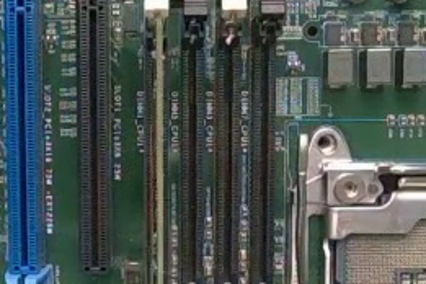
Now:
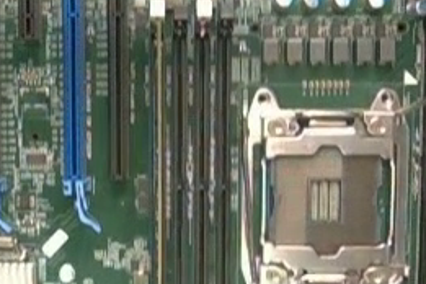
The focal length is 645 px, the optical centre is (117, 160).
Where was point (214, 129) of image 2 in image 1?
[247, 191]
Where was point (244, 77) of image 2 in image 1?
[294, 108]
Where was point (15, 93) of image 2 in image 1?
out of view
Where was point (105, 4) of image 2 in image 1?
out of view
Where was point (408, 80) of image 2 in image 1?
out of view
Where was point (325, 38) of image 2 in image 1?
out of view
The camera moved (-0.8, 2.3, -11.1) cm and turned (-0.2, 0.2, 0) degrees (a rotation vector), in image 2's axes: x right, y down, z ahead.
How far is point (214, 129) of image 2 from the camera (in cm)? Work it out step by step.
Same point in image 1: (247, 191)
Lens distortion: small
Without the rotation = (247, 191) rotated by (0.2, -0.2, 0) degrees = (245, 189)
Parallax in y = 189 - 129 = 60 px
Pixels from centre = 189 - 160 = 29 px
Depth = (focal length × move down - pixels from centre × move ahead) / parallax = (645 × 2.3 - 29 × (-11.1)) / 60 = (1483.5 - (-321.9)) / 60 = 1805.4 / 60 = 30.1 cm
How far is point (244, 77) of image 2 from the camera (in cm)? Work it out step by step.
Same point in image 1: (294, 108)
Lens distortion: small
Without the rotation = (294, 108) rotated by (0.2, -0.2, 0) degrees = (292, 106)
Parallax in x = 292 - 244 = 48 px
Pixels from centre = 292 - 117 = 175 px
Depth = (focal length × move right - pixels from centre × move ahead) / parallax = (645 × (-0.8) - 175 × (-11.1)) / 48 = (-516 - (-1942.5)) / 48 = 1426.5 / 48 = 29.7 cm
